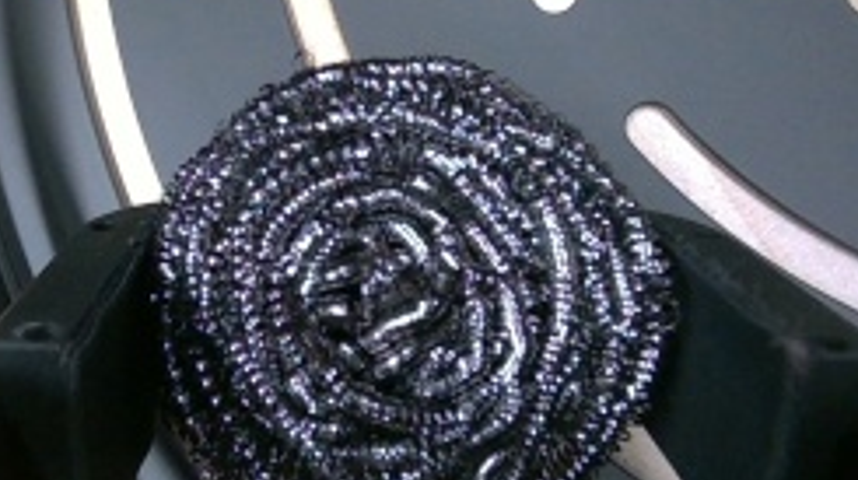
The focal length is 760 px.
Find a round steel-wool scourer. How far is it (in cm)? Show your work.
Location: (418, 296)
Opposite edges: (205, 474), (585, 148)
Apparent size = √((585 - 205)² + (474 - 148)²) = 501 px
True size ≈ 5.3 cm
Depth = focal length · true size / apparent size = 760 · 5.3 / 501 = 8.0 cm
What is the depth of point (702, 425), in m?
0.079
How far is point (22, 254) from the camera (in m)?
0.141
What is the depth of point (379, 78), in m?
0.083
